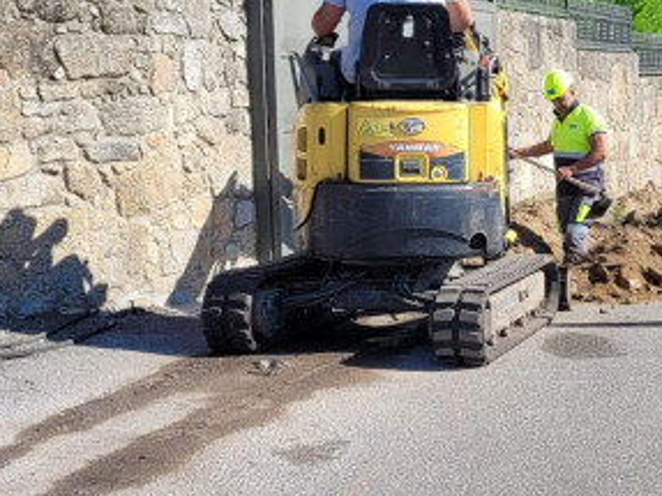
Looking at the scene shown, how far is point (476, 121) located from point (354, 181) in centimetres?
82

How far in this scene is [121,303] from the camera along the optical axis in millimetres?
10537

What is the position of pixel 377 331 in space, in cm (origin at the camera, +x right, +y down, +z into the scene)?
(32, 57, 1013)

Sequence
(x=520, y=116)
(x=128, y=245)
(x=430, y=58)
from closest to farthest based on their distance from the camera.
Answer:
(x=430, y=58) < (x=128, y=245) < (x=520, y=116)

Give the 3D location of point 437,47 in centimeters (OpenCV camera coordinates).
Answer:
(61, -115, 849)

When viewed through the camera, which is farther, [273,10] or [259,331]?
[273,10]

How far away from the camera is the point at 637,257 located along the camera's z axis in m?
11.6

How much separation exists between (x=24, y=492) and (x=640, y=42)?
2024cm

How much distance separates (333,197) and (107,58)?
8.10ft

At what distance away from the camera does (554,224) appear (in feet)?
50.0

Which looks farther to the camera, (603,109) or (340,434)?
(603,109)

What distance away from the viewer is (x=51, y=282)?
1008cm

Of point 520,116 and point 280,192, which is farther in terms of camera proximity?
point 520,116

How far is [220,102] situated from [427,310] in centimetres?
339

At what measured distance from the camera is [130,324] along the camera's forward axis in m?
10.1

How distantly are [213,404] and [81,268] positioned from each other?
9.38ft

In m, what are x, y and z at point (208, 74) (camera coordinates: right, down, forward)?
(-0.91, -1.30, 11.29)

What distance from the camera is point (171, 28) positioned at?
10.8 m

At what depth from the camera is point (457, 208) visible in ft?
28.0

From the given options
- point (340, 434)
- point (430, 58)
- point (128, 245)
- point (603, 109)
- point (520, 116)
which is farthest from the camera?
point (603, 109)

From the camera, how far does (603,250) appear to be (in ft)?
39.3

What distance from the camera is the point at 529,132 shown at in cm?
1730

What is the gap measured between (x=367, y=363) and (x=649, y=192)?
966cm
